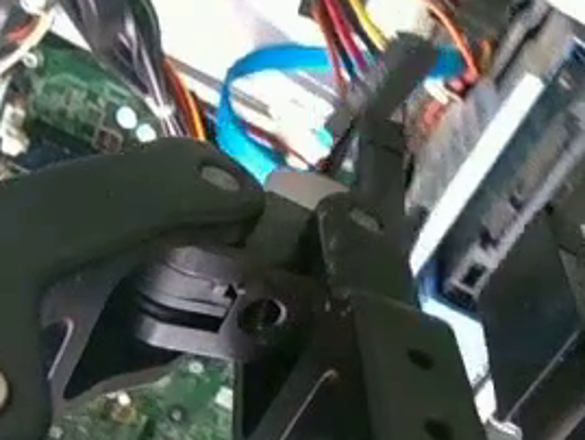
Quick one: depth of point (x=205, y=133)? 12.1 in
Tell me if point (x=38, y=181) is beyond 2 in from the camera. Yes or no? Yes
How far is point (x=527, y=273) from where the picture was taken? 5.7 in
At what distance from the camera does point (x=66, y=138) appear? 14.7 in
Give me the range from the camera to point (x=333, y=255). 4.3 in
